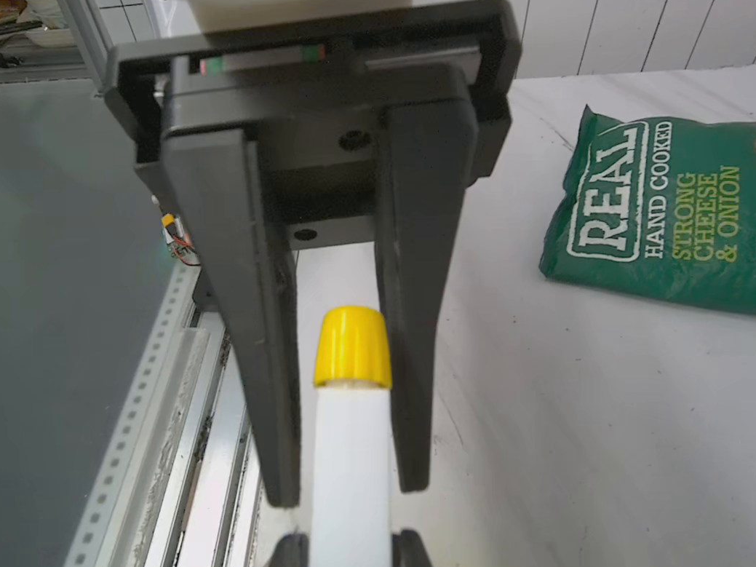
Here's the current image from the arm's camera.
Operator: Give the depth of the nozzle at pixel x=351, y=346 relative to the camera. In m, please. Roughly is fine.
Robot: About 0.09m.
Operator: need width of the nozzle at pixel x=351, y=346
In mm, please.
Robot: I'd put it at 14mm.
